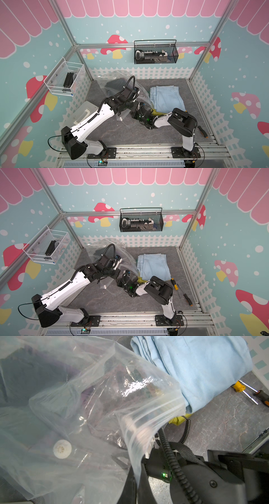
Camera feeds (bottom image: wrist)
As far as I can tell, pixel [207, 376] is 25 centimetres from the camera.
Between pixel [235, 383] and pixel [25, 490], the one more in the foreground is pixel [25, 490].
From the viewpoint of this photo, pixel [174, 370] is 24 centimetres away.
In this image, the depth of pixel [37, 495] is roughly 27 centimetres.
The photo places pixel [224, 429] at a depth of 35 centimetres.
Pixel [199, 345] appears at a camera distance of 26 centimetres.
